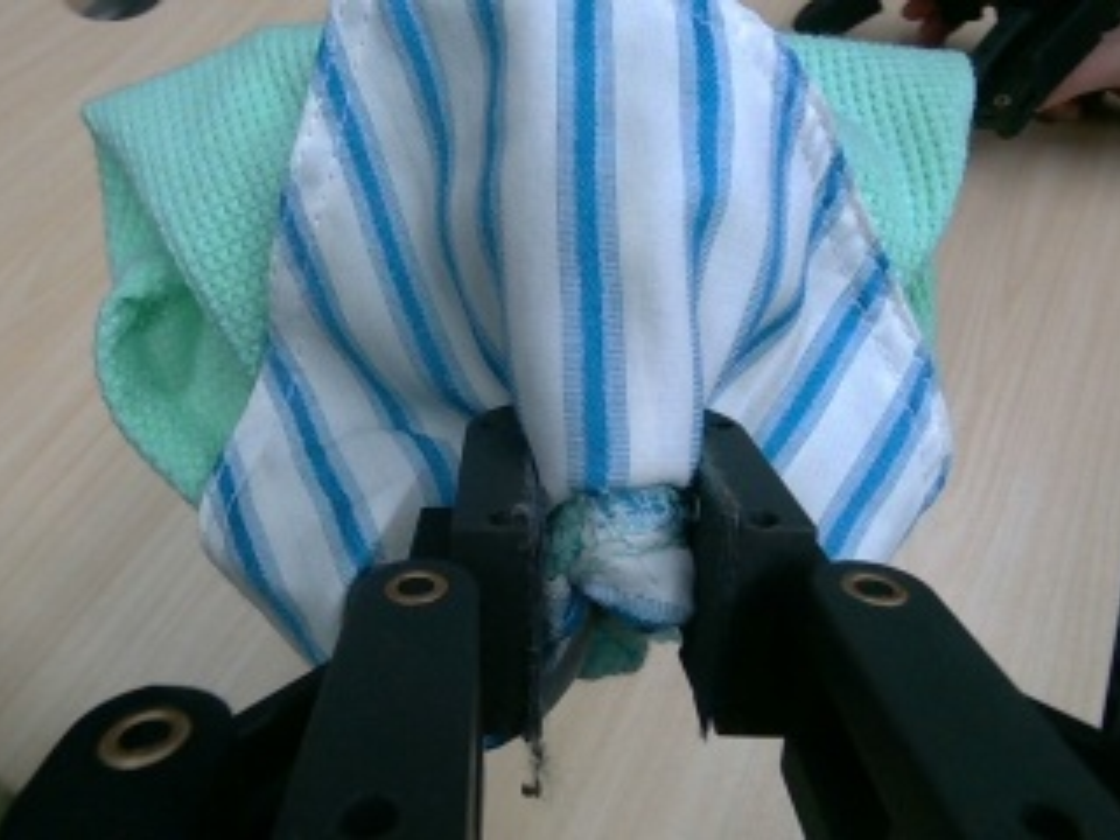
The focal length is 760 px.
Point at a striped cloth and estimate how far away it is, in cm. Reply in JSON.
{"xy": [575, 246], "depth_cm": 8.6}
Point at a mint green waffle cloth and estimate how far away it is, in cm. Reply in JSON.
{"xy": [194, 131], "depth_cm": 12.1}
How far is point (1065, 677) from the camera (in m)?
0.266
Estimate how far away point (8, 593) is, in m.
0.248
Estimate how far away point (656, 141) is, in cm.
8.7
